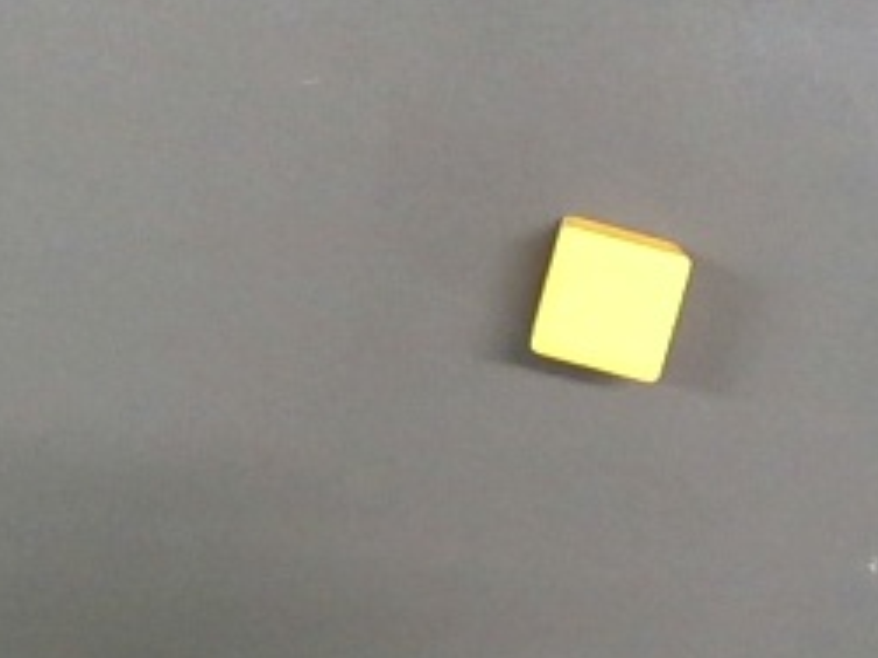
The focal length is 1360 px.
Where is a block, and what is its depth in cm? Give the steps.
Position in the image: (617, 299)
Endpoints: (591, 373), (629, 231)
Span in pixels = √((629 − 591)² + (373 − 231)²) = 147 px
Real span ≈ 5.5 cm
Distance from the camera = focal length × real span ÷ span in pixels = 1360 × 5.5 ÷ 147 = 50.9 cm
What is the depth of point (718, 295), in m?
0.558
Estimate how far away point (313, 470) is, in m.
0.579
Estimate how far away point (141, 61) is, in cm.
55.1
